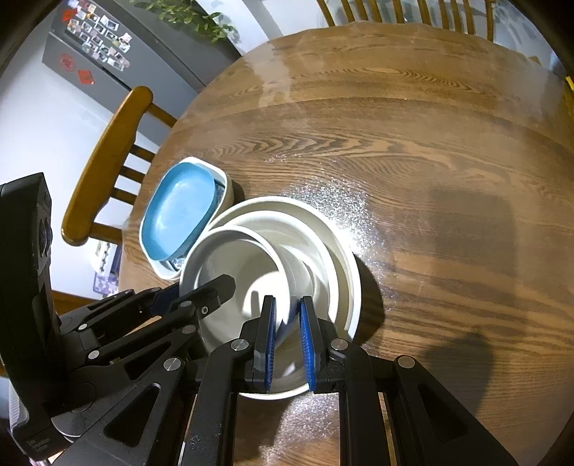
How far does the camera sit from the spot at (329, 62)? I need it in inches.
10.4 in
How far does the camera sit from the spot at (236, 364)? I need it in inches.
2.7 in
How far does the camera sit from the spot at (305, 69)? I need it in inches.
11.1 in
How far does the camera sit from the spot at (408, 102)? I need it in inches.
7.5 in
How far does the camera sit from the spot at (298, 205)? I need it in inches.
5.6 in
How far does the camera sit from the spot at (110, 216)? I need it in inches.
49.3 in
